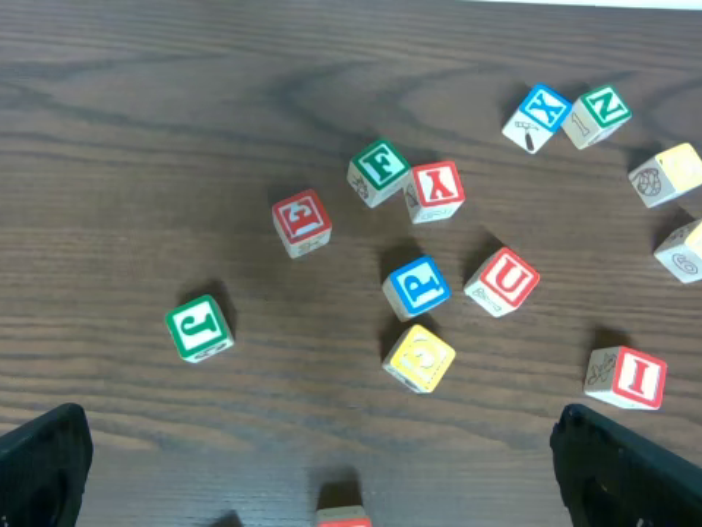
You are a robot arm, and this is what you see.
Estimate depth: the spot at pixel (x=205, y=131). [m] Roughly is fine.
0.34m
At what distance from the camera does the spot at pixel (x=252, y=278) appear? [m] Roughly is fine.
0.32m
Quick check: how far is the spot at pixel (x=663, y=379) from the spot at pixel (x=230, y=191)? [m] Roughly is fine.
0.30m
Say whether the spot at pixel (x=663, y=379) is located less than 0.44m from the camera that shot this.
yes
